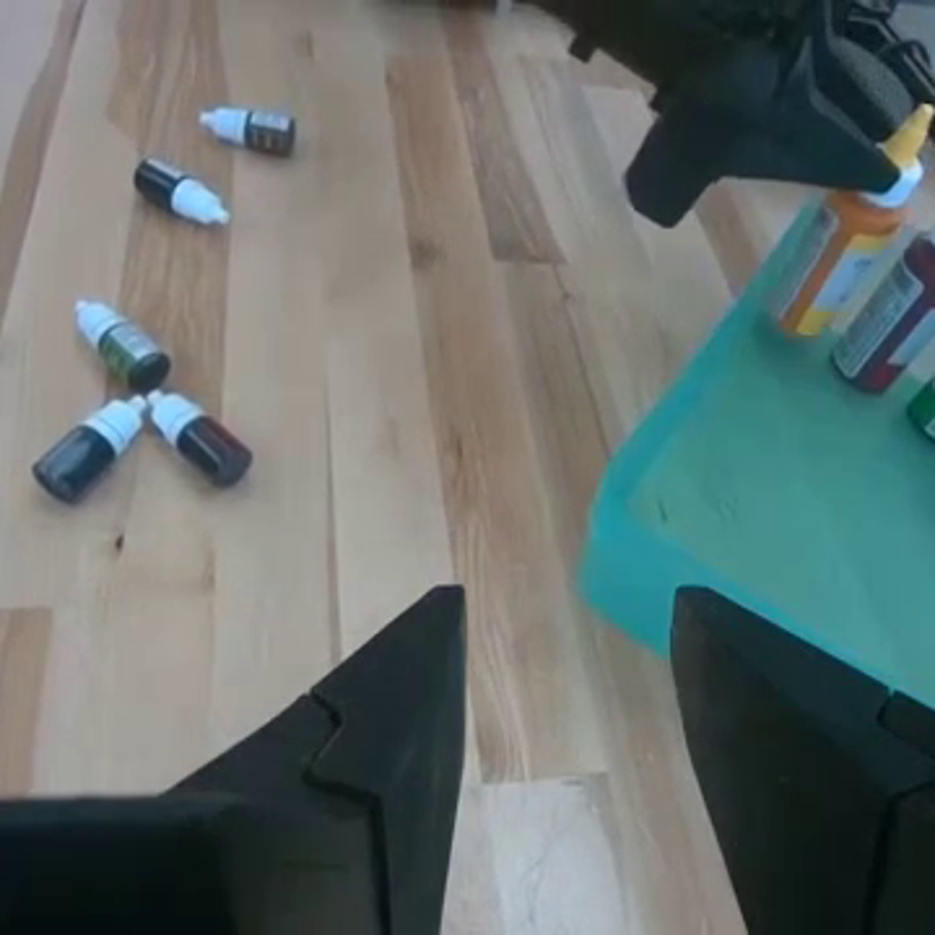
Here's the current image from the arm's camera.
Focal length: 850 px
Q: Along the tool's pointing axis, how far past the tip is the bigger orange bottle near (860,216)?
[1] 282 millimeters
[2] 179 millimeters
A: 1
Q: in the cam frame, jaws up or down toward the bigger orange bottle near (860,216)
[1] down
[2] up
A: 2
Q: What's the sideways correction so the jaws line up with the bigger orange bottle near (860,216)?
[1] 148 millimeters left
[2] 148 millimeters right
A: 2
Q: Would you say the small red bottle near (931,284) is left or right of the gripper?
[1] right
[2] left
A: 1
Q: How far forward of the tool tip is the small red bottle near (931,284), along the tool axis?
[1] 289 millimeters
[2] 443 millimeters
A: 1
